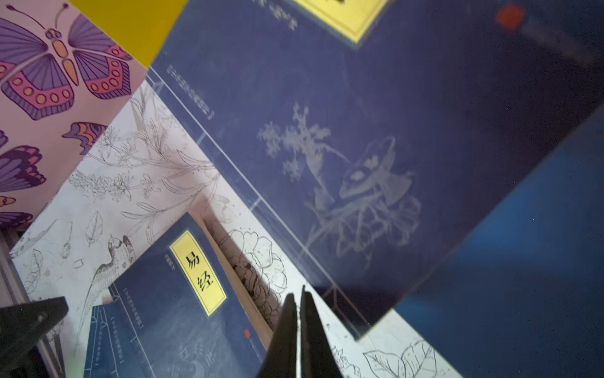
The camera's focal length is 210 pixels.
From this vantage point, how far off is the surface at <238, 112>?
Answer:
11.3 cm
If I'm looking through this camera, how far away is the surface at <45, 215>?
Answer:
36.5 cm
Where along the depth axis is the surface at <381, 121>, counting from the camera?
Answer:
8.6 cm
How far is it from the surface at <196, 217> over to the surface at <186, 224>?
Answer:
1.4 cm
